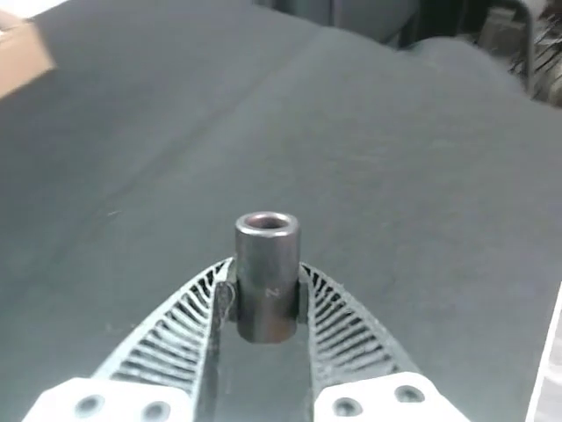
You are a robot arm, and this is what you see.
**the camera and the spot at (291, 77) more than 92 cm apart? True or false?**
False

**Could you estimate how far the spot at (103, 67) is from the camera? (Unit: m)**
0.487 m

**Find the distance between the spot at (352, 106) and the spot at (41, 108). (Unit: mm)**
338 mm

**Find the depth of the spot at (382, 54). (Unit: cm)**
49.1 cm

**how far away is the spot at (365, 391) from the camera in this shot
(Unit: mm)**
77 mm

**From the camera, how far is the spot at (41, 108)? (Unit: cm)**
43.7 cm

